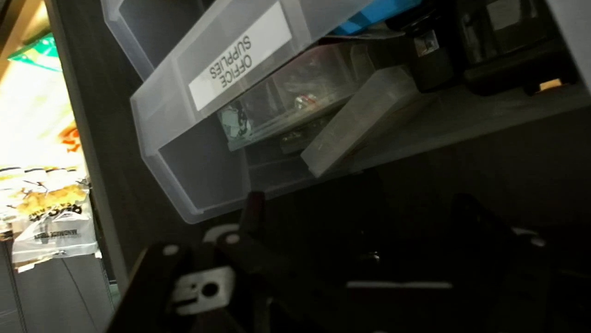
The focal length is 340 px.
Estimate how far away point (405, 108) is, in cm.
25.6
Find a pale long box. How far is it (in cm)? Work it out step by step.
Position in the image: (359, 122)
Opposite edges: (307, 165), (412, 79)
Size in the image = sqrt((412 - 307)^2 + (165 - 79)^2) = 136 px
Physical size: about 9.9 cm
Depth = focal length * physical size / size in the image = 340 * 9.9 / 136 = 24.8 cm
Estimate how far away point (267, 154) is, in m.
0.341
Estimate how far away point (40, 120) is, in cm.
89.1
